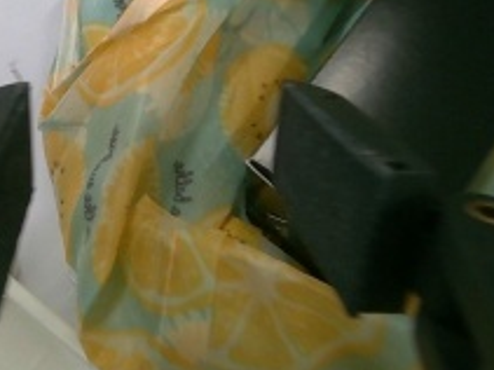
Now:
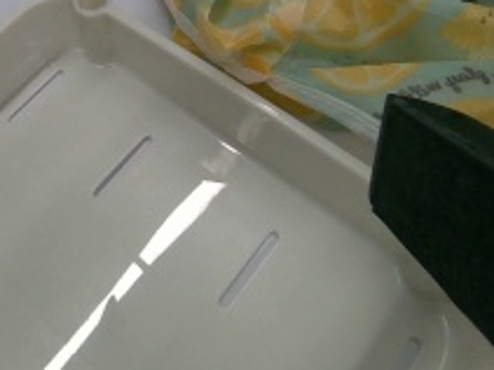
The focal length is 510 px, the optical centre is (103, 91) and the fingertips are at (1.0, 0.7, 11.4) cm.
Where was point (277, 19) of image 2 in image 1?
[171, 348]
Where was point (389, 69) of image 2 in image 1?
out of view
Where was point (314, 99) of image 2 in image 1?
out of view
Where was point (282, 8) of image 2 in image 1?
[176, 330]
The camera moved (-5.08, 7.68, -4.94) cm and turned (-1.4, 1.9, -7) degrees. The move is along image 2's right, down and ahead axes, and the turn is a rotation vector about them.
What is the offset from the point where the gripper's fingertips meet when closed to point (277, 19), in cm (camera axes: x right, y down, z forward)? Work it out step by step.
In image 1: (171, 348)
Lens distortion: small
With the camera's turn undone = (171, 348) rotated by (1.4, -1.9, 7) degrees = (123, 337)
Shift in y = 337 - 19 = 318 px
Pixels from centre = 337 - 91 = 246 px
Depth = (focal length · move down - pixels from centre · move ahead) / shift = (510 · 7.68 - 246 · (-4.94)) / 318 = (3916.8 - (-1215.24)) / 318 = 5132.04 / 318 = 16.1 cm
Right of the camera = (x - centre x) · depth / focal length = (277 - 103) · 16.1 / 510 = 5.5 cm
Down from the camera = (y - centre y) · depth / focal length = (19 - 91) · 16.1 / 510 = -2.3 cm
Offset = (right, down, depth) - fingertips = (5.5, -2.3, 16.1) - (1.0, 0.7, 11.4) = (4.5, -3.0, 4.7) cm
Would closing now pinch that exact spot? no
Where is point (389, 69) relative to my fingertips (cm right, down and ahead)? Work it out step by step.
In image 1: out of view, so can't triangulate
Estimated depth ≈ 15.2 cm
Right of the camera = (x - centre x) · depth / focal length = (389 - 103) · 15.2 / 510 = 8.5 cm
Down from the camera = (y - centre y) · depth / focal length = (69 - 91) · 15.2 / 510 = -0.7 cm
Offset = (right, down, depth) - fingertips = (8.5, -0.7, 15.2) - (1.0, 0.7, 11.4) = (7.5, -1.4, 3.8) cm
Would closing now pinch that exact spot? no
